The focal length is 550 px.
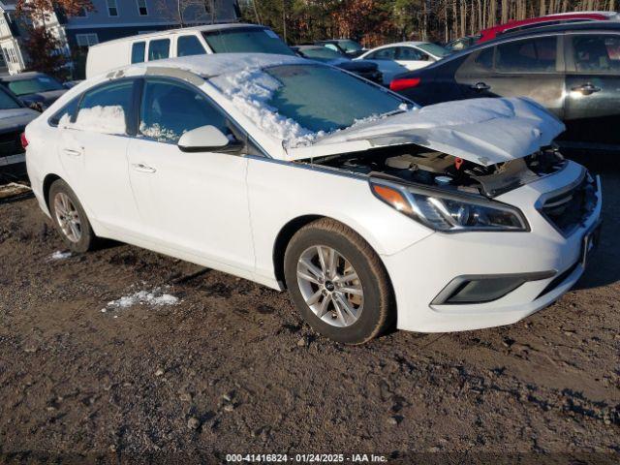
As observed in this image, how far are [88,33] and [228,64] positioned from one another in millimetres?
39141

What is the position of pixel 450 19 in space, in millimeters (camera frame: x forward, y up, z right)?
(29344, 11437, 7581)

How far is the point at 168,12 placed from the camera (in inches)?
1428

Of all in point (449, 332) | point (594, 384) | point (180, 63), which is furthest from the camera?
point (180, 63)

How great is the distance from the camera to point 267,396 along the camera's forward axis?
2840 millimetres

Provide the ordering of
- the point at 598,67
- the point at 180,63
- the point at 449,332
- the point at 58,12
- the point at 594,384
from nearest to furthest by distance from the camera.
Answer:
the point at 594,384, the point at 449,332, the point at 180,63, the point at 598,67, the point at 58,12

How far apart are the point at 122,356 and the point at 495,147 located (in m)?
2.50

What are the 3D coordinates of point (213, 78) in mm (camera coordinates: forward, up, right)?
(3795, 1068, -671)

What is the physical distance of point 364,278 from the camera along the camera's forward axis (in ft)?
9.59

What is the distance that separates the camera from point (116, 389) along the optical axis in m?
3.02

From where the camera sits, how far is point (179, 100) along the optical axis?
3.89 metres

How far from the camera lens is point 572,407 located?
2.54 m

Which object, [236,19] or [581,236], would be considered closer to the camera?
[581,236]

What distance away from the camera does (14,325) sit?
388cm

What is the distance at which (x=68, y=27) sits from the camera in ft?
122

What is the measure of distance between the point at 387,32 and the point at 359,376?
32373 mm

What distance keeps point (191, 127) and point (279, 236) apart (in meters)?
1.11

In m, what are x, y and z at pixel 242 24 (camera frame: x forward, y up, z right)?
(9.09, 3.46, -1.12)

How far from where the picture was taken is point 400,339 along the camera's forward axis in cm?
322

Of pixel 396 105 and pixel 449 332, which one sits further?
pixel 396 105

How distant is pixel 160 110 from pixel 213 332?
66.6 inches

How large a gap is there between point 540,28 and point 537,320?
3995 millimetres

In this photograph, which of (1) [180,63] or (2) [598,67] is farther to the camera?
(2) [598,67]
